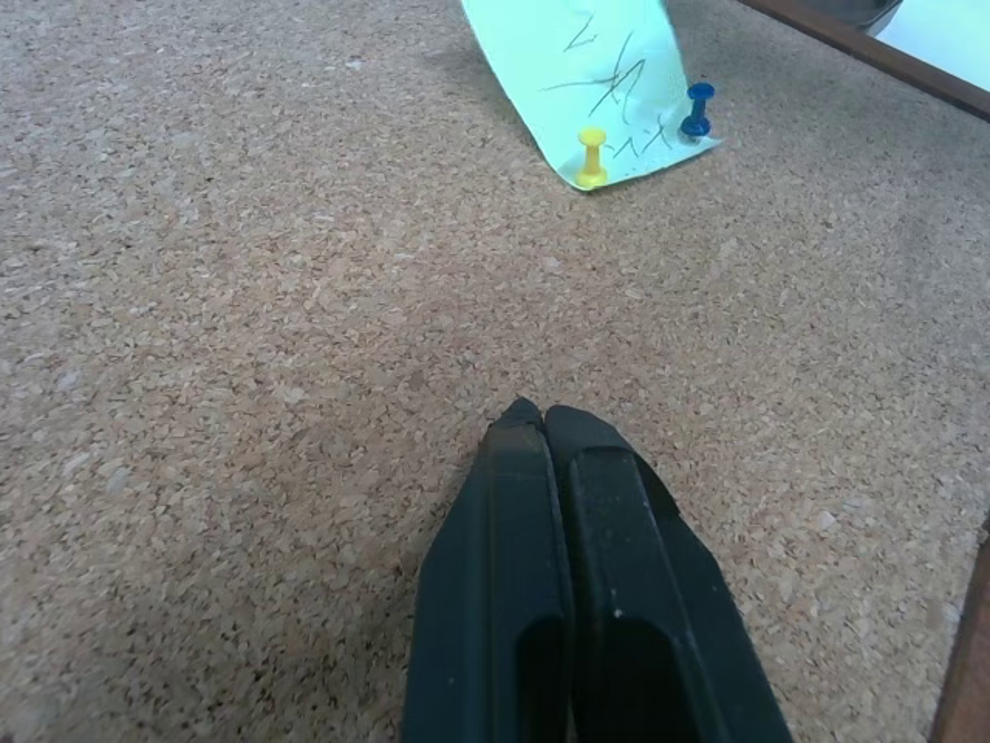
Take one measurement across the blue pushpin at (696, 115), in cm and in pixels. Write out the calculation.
Actual span ~ 1.5 cm
Edge pixels: (694, 140), (700, 83)
Apparent span = sqrt((700 - 694)**2 + (140 - 83)**2) = 57 px
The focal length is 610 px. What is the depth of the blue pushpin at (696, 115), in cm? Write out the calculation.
Depth = focal length * actual span / apparent span = 610 * 1.5 / 57 = 16.1 cm
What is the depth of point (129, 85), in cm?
14.4
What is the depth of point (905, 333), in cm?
14.0
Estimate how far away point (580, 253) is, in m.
0.136
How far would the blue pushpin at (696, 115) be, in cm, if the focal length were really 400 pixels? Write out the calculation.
Depth = focal length * actual span / apparent span = 400 * 1.5 / 57 = 10.5 cm
